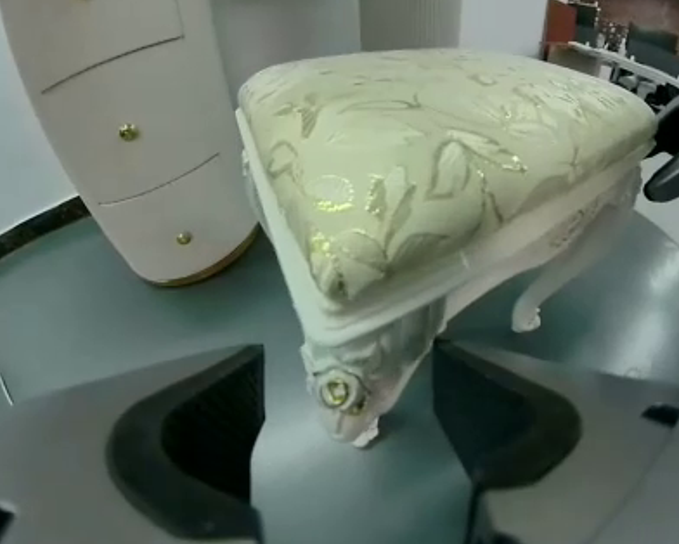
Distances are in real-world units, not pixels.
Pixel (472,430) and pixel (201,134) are 530 mm apart.
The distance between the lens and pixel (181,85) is 318 mm.
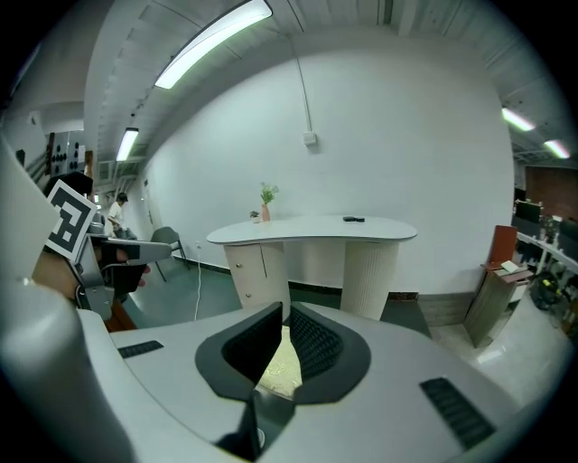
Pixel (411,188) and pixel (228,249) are 1215 mm apart.
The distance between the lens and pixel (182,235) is 1851 mm.
